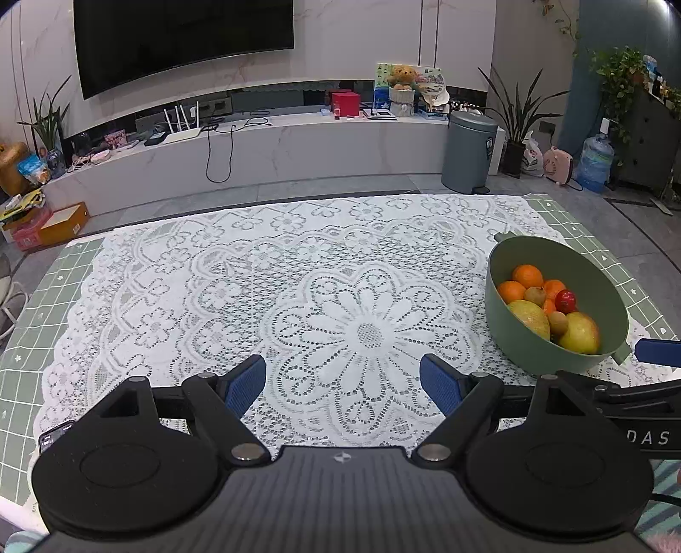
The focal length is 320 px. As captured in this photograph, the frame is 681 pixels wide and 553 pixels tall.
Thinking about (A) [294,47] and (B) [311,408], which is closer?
(B) [311,408]

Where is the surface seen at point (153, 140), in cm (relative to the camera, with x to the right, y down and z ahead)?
(-99.8, -76.1, 133.7)

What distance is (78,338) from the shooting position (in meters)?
0.332

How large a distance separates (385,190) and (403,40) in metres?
0.903

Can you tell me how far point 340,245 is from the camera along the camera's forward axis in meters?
0.479

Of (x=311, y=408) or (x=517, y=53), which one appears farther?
(x=517, y=53)

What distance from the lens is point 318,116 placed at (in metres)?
1.501

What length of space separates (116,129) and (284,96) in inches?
41.58

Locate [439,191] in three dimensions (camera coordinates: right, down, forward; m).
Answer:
(0.493, -0.474, 1.529)

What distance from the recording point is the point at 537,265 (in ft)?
1.237

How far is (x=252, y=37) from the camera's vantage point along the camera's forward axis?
115.7 cm

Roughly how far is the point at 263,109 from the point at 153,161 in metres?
0.677

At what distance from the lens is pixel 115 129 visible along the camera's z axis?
1389 mm

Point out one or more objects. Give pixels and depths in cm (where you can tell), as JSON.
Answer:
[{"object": "white lace cloth", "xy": [298, 298]}, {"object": "TV bench", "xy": [256, 149], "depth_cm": 142.6}, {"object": "grey bin", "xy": [468, 149], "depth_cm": 137.5}, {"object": "phone", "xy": [53, 434]}, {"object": "green checked table mat", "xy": [38, 306]}]

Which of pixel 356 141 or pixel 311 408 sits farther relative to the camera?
pixel 356 141

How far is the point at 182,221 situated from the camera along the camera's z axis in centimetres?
54.3

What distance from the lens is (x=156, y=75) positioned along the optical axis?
1.216 metres

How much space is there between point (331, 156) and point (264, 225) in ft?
3.765
